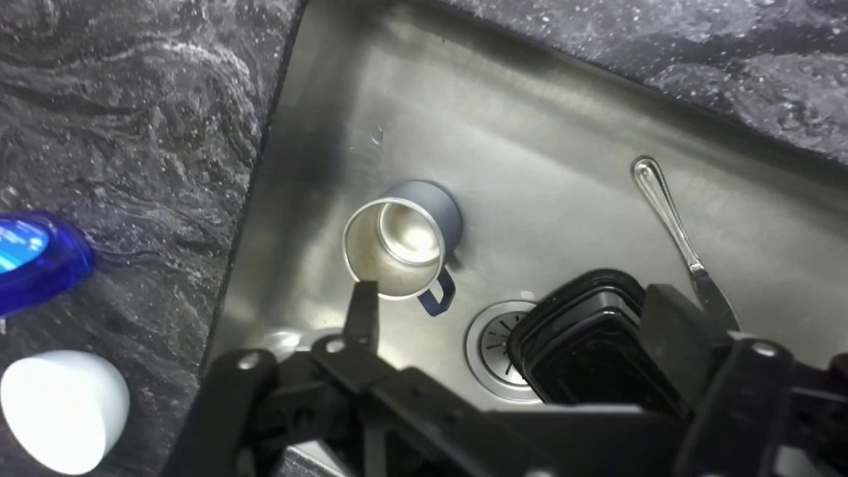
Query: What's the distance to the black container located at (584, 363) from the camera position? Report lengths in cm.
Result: 44.3 cm
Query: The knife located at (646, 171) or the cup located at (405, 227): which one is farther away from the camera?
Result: the cup
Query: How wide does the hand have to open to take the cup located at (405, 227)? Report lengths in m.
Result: 0.103 m
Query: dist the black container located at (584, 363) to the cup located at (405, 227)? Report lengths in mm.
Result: 215 mm
